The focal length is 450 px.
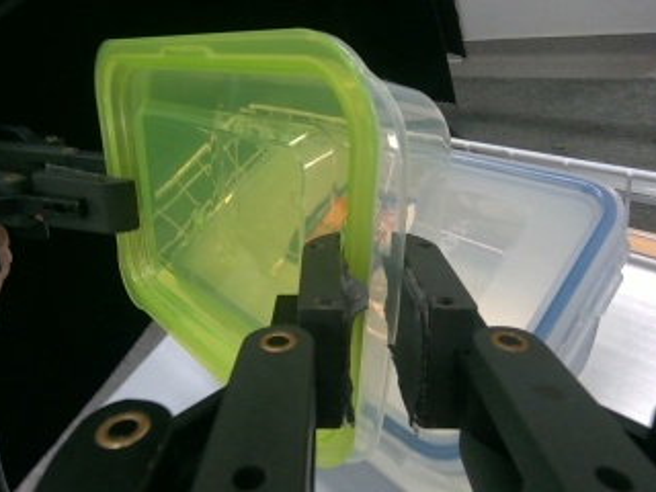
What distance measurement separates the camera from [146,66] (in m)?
0.17

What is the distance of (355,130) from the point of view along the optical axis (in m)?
0.09

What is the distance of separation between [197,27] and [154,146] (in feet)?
3.43

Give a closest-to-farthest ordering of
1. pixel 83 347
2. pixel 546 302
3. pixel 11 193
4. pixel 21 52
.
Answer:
pixel 546 302 < pixel 11 193 < pixel 21 52 < pixel 83 347

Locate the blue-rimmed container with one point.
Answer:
(531, 247)

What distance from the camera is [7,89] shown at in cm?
84.6

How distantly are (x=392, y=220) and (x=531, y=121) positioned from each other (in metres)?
1.68

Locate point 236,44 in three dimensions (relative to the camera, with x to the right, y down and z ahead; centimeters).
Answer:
(-2.4, -5.4, 11.9)

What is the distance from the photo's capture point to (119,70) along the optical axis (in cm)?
17.9

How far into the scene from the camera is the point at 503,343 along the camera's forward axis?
0.07 meters

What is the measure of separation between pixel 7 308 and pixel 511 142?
1534mm

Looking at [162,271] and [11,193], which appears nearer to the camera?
[11,193]

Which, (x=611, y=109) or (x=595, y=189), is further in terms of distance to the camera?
(x=611, y=109)

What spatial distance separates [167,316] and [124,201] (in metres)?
0.06

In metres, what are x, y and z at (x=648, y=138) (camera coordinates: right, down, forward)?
(0.957, -0.321, 1.315)

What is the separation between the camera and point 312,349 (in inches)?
2.58

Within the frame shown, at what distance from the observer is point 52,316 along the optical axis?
105.5 centimetres

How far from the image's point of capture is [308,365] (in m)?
0.06
